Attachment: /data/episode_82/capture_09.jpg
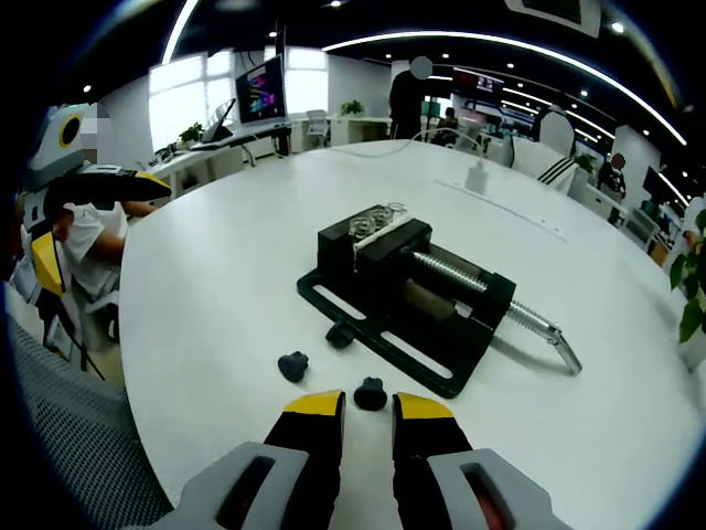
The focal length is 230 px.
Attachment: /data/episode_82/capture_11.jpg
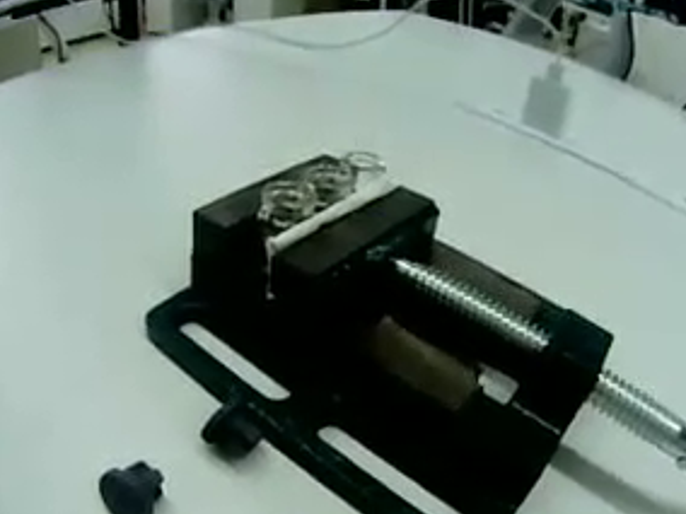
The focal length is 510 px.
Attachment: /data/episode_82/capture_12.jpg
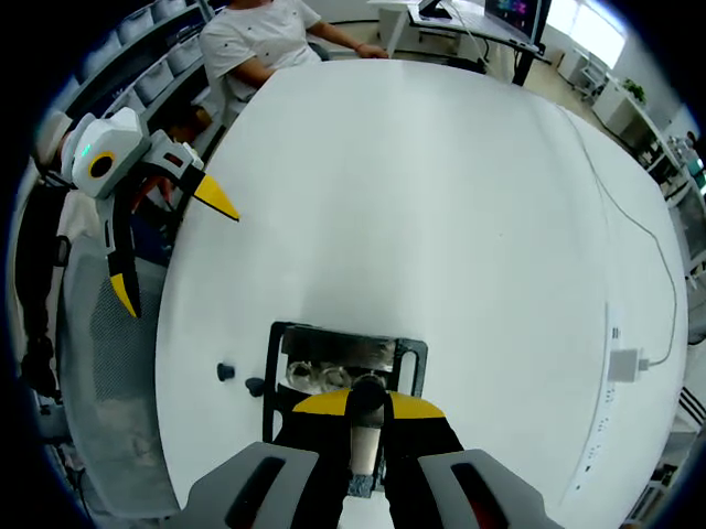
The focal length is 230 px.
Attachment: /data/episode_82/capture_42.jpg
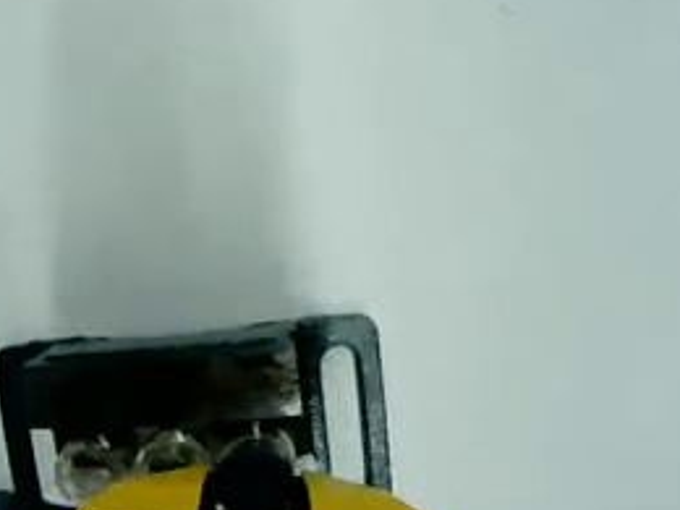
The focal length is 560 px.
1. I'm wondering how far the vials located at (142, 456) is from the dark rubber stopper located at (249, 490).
0.035 m
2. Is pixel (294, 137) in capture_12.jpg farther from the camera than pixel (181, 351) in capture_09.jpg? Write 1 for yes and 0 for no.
1
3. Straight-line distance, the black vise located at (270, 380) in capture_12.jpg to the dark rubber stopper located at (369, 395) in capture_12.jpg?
0.116 m
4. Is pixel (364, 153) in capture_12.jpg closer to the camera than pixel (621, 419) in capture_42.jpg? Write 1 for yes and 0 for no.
0
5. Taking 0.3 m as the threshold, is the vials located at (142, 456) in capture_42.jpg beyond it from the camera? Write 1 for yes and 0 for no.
0
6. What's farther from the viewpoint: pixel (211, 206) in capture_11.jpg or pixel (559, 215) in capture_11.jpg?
Pixel (559, 215) in capture_11.jpg
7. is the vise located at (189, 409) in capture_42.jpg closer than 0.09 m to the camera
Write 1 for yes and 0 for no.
0
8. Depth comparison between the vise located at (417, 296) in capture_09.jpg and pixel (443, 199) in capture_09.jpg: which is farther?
Pixel (443, 199) in capture_09.jpg
